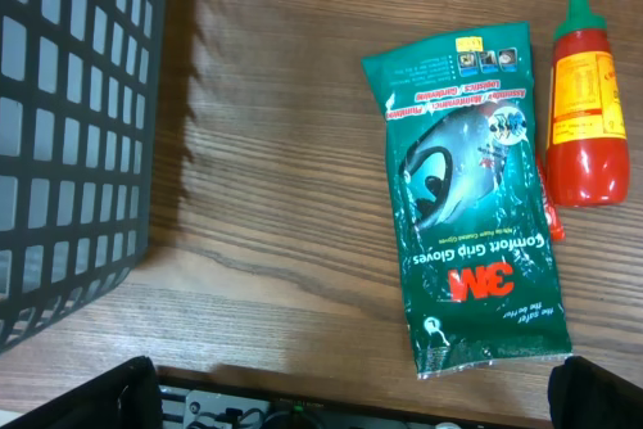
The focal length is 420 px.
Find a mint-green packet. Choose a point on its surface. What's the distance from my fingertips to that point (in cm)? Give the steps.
Where the fingertips would meet: at (358, 379), depth ≈ 9.5 cm
Mint-green packet: at (451, 82), depth ≈ 34.0 cm
Ahead = object depth - fingertip depth = 34.0 - 9.5 = 24.5 cm
Right of the fingertips ≈ 7.4 cm
Down from the fingertips ≈ -15.5 cm
Distance = √(ahead² + right² + down²) = √(24.5² + 7.4² + (-15.5)²) = 29.9 cm
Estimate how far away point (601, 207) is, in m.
0.380
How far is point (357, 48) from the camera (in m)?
0.374
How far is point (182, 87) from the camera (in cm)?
37.8
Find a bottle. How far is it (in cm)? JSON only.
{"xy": [587, 148], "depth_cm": 32.3}
